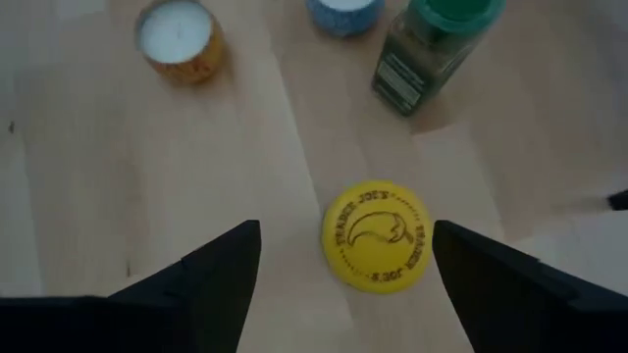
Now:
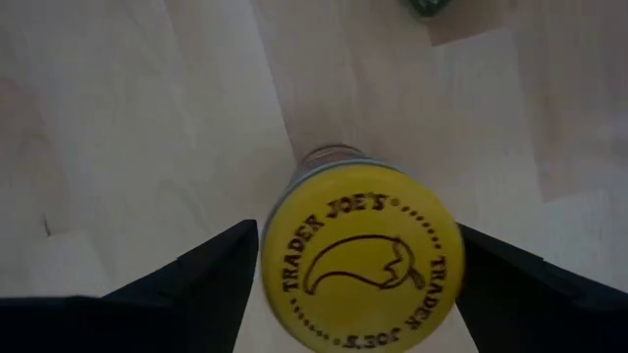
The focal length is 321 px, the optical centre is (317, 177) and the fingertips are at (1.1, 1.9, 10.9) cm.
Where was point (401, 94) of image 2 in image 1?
[394, 168]
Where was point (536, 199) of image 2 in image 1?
[503, 240]
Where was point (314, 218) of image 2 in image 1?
[352, 203]
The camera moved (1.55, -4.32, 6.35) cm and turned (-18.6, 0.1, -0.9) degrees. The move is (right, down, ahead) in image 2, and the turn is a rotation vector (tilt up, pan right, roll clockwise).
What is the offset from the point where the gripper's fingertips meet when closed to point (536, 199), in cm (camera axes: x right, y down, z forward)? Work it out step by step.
Same point in image 1: (503, 240)
Lens distortion: small
With the camera's turn undone = (503, 240) rotated by (18.6, -0.1, 0.9) degrees = (500, 138)
Disparity in y = 138 − 199 = -61 px
Pixels from centre = 138 − 177 = -39 px
Depth = (focal length × move down − pixels from centre × move ahead) ÷ disparity = (321 × (-4.32) − (-39) × 6.35) ÷ (-61) = (-1386.72 − (-247.65)) ÷ (-61) = -1139.07 ÷ (-61) = 18.7 cm
Right of the camera = (x − centre x) × depth ÷ focal length = (536 − 317) × 18.7 ÷ 321 = 12.8 cm
Down from the camera = (y − centre y) × depth ÷ focal length = (199 − 177) × 18.7 ÷ 321 = 1.3 cm
From the fingertips = (right, down, depth) − fingertips = (12.8, 1.3, 18.7) − (1.1, 1.9, 10.9) = (11.7, -0.6, 7.8) cm
Between the fingers? no
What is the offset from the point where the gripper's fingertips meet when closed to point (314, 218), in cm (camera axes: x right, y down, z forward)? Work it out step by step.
Same point in image 1: (352, 203)
Lens distortion: small
With the camera's turn undone = (352, 203) rotated by (18.6, -0.1, 0.9) degrees = (353, 98)
Disparity in y = 98 − 218 = -120 px
Pixels from centre = 98 − 177 = -79 px
Depth = (focal length × move down − pixels from centre × move ahead) ÷ disparity = (321 × (-4.32) − (-79) × 6.35) ÷ (-120) = (-1386.72 − (-501.65)) ÷ (-120) = -885.07 ÷ (-120) = 7.4 cm
Right of the camera = (x − centre x) × depth ÷ focal length = (314 − 317) × 7.4 ÷ 321 = -0.1 cm
Down from the camera = (y − centre y) × depth ÷ focal length = (218 − 177) × 7.4 ÷ 321 = 0.9 cm
From the fingertips = (right, down, depth) − fingertips = (-0.1, 0.9, 7.4) − (1.1, 1.9, 10.9) = (-1.2, -1.0, -3.5) cm
Between the fingers? no
